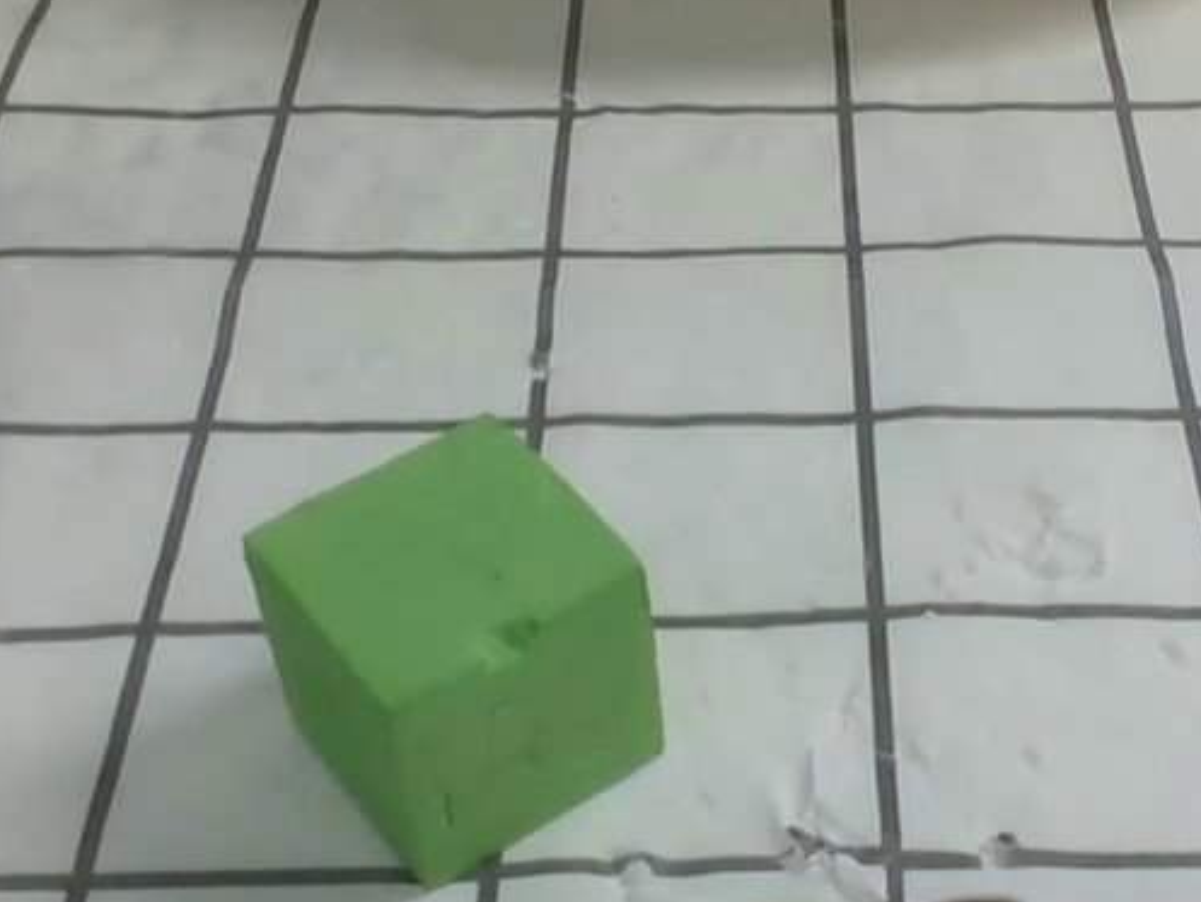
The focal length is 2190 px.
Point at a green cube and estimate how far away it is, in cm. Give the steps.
Pixel: (465, 639)
Edges: (361, 475), (571, 809)
Size in pixels = √((571 − 361)² + (809 − 475)²) = 395 px
Real size ≈ 4.7 cm
Distance = focal length × real size ÷ size in pixels = 2190 × 4.7 ÷ 395 = 26.1 cm
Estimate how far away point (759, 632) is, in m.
0.29
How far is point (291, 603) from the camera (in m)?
0.25
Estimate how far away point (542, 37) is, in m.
0.40
